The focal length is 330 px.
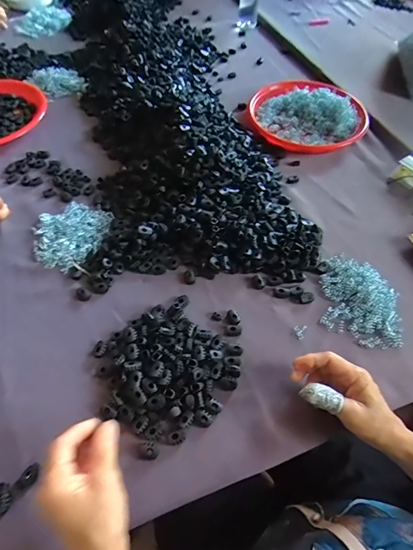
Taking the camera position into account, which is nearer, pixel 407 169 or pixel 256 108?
pixel 407 169

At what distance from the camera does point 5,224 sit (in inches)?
22.63

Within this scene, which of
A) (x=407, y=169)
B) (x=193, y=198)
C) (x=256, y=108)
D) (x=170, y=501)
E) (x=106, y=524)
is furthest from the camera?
(x=256, y=108)

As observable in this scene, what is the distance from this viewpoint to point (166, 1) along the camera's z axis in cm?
117.4

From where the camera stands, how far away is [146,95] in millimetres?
699

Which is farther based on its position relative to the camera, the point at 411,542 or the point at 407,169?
the point at 407,169

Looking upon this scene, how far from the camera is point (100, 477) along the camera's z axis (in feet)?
0.940

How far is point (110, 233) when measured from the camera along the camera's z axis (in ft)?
1.828

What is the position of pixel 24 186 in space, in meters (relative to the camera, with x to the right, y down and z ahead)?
(-0.349, -0.171, 0.631)

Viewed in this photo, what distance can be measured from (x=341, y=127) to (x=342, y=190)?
6.34 inches

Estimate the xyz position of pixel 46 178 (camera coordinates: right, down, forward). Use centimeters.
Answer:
(-31.0, -18.7, 63.8)

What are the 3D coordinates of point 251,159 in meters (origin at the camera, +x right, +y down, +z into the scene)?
(0.090, -0.229, 0.650)

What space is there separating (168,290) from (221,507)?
313mm

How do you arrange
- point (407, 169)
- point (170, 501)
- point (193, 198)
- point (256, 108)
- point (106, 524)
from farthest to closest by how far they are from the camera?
point (256, 108) > point (407, 169) > point (193, 198) > point (170, 501) > point (106, 524)

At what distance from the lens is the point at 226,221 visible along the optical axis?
52.7 cm

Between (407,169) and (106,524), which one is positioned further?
(407,169)

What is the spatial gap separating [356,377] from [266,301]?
0.537 ft

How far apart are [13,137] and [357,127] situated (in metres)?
0.743

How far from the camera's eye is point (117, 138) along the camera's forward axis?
692 mm

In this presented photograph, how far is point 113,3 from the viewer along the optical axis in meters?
0.994

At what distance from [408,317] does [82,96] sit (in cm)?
84.6

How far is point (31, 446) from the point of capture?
1.275 ft

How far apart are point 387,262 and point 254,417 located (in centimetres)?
33.3
